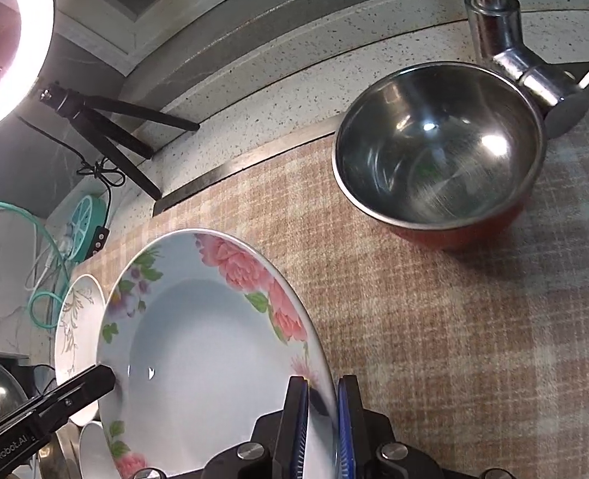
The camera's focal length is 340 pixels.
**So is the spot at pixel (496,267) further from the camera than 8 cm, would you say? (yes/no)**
yes

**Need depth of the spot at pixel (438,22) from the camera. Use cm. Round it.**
28 cm

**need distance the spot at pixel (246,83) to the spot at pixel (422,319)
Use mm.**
330 mm

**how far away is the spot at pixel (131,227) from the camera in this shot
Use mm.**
439 mm

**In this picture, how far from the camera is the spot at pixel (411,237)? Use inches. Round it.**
6 in

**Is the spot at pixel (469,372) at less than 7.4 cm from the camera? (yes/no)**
no

